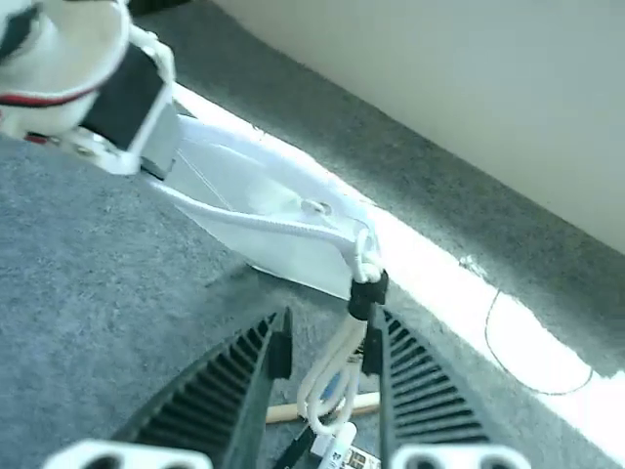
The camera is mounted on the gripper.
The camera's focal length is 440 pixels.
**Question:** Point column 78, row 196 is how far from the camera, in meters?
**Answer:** 0.430

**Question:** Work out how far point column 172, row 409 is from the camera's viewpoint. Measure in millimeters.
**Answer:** 85

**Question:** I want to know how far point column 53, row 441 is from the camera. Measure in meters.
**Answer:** 0.297

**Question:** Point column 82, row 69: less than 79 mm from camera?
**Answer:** No.

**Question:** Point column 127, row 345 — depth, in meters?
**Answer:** 0.343

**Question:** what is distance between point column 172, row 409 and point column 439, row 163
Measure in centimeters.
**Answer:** 47.2

